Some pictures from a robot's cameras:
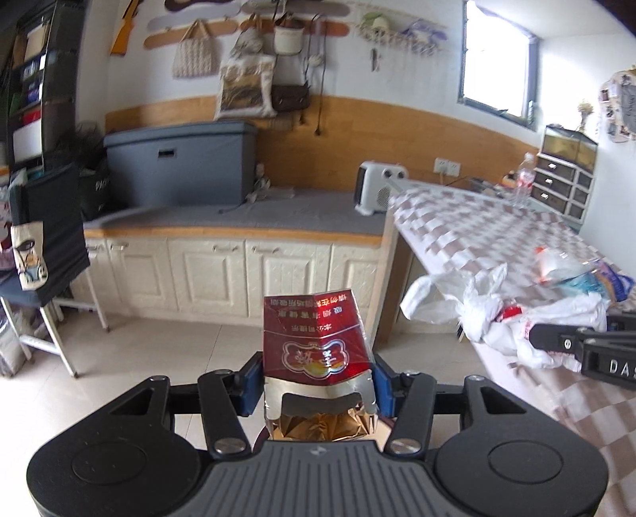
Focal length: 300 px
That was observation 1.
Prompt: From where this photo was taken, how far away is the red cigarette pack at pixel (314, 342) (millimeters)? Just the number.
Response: 136

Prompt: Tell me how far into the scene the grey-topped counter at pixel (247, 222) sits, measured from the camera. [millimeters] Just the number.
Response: 1105

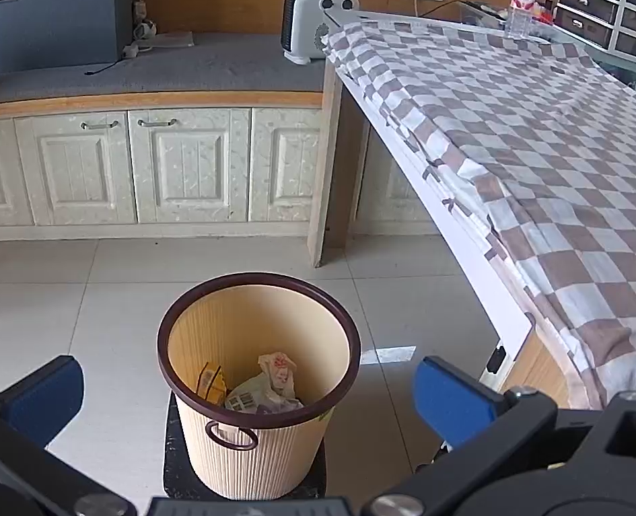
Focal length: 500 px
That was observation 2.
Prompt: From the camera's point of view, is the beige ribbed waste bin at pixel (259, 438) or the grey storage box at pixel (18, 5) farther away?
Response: grey storage box

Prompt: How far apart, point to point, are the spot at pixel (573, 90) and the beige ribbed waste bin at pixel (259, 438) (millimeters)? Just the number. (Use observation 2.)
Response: 821

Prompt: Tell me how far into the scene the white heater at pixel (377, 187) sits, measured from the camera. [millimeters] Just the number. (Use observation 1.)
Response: 1201

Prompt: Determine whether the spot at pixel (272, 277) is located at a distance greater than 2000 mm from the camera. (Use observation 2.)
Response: No

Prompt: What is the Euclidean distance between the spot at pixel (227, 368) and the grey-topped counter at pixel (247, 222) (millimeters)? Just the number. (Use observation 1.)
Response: 585

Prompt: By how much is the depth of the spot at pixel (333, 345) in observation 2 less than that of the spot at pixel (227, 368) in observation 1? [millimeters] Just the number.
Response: 483

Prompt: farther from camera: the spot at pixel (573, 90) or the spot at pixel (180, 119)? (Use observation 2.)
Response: spot at pixel (180, 119)

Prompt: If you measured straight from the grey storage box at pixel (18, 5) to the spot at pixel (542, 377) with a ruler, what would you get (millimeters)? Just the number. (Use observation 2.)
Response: 1561

